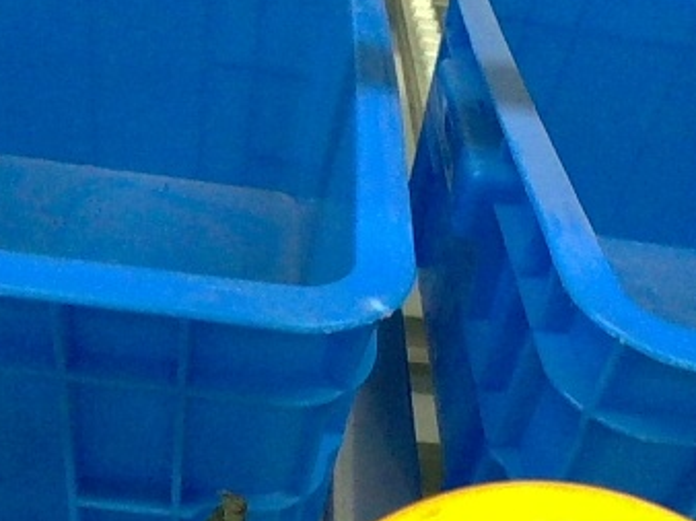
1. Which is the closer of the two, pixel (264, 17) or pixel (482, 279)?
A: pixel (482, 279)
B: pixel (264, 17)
A
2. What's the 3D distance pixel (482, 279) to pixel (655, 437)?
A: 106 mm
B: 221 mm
A
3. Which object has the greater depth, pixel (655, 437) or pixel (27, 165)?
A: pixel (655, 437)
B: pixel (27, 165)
B
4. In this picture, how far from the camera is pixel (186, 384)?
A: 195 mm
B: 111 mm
A
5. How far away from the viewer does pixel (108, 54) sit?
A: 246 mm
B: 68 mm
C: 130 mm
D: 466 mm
D
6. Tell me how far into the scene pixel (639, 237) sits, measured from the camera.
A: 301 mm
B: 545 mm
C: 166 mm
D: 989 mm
B
